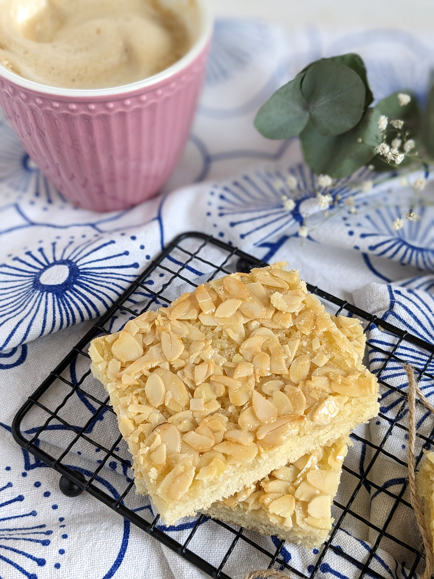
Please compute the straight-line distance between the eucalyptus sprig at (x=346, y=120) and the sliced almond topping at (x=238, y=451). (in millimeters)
169 mm.
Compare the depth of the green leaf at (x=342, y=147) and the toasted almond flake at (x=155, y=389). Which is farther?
The green leaf.
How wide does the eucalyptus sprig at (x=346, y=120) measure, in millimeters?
82 mm.
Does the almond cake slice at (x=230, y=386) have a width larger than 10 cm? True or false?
False.
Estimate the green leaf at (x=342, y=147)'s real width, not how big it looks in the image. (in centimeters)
3.9 cm.
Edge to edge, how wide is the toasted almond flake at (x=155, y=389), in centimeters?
0.8 cm.
